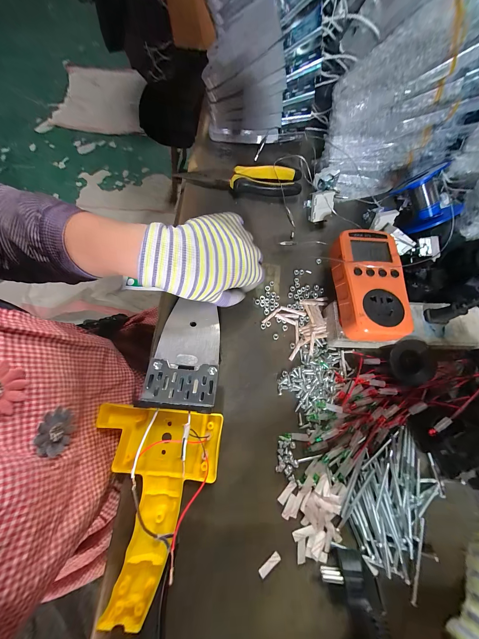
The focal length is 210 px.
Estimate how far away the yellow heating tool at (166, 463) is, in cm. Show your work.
Edge pixels: (210, 306), (101, 631)
Real size across the view ≈ 35.7 cm
Size in pixels = √((210 − 101)² + (631 − 306)²) = 343 px
Depth = focal length × real size ÷ size in pixels = 210 × 35.7 ÷ 343 = 21.9 cm
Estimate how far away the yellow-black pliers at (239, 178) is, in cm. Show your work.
Edge pixels: (175, 178), (301, 178)
Real size across the view ≈ 19.7 cm
Size in pixels = 301 − 175 = 126 px
Depth = focal length × real size ÷ size in pixels = 210 × 19.7 ÷ 126 = 32.8 cm
